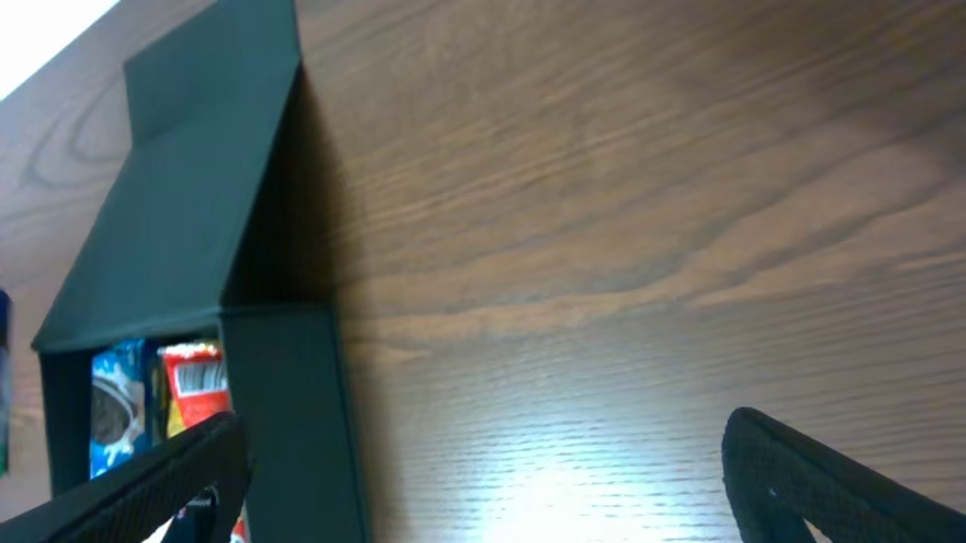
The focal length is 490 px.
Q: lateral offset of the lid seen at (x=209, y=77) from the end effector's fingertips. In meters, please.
0.209 m to the left
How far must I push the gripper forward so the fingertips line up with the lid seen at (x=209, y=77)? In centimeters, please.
About 32.6 cm
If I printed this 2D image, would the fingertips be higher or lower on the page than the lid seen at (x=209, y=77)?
Lower
